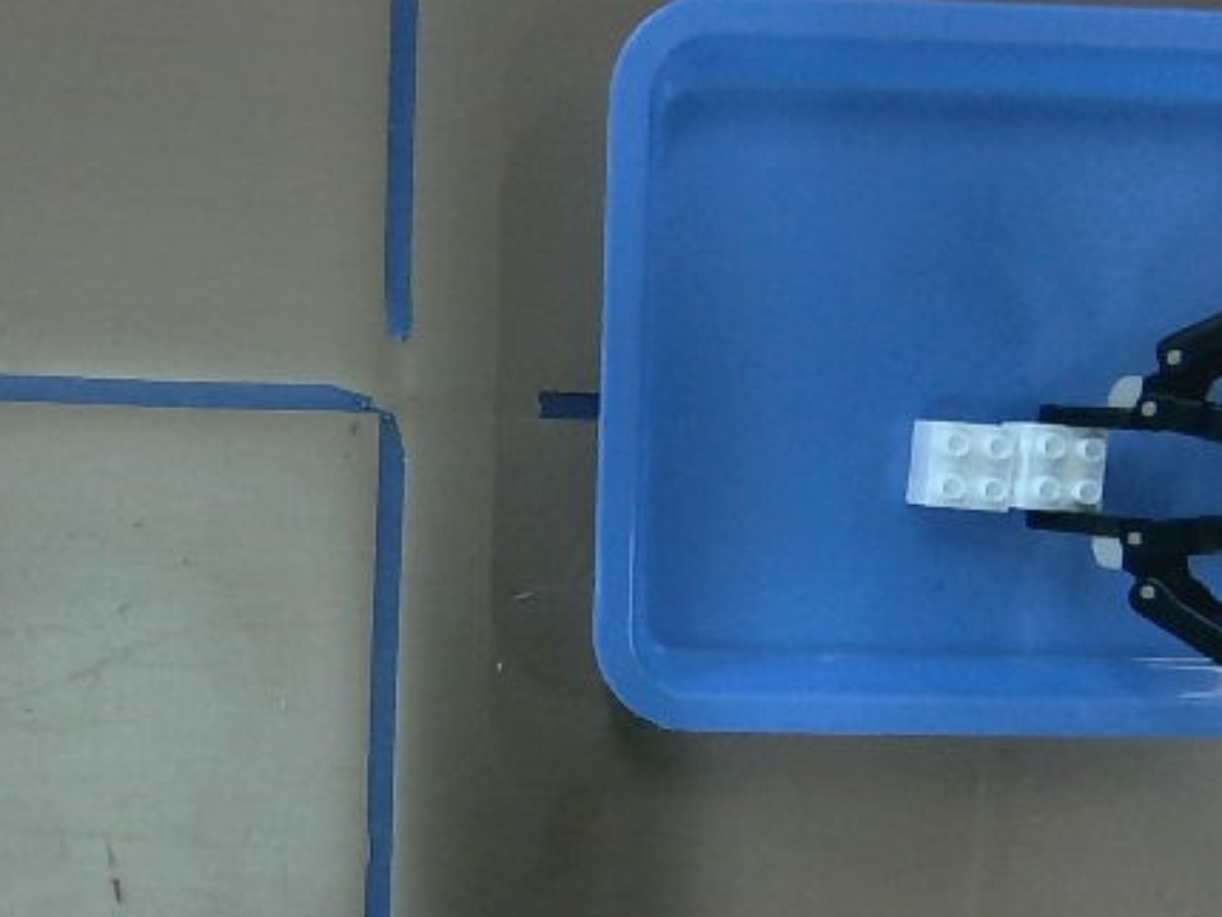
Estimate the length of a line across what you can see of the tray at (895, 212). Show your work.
True size ≈ 26.3 cm
Opposite edges: (964, 730), (973, 4)
Size in the image = sqrt((973 - 964)^2 + (730 - 4)^2) = 726 px
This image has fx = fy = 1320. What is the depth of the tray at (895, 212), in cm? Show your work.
Depth = focal length * true size / size in the image = 1320 * 26.3 / 726 = 47.8 cm
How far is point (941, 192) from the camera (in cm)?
50.5
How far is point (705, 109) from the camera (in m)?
0.500
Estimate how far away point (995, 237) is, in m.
0.507
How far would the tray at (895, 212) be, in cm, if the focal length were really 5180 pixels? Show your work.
Depth = focal length * true size / size in the image = 5180 * 26.3 / 726 = 187.7 cm
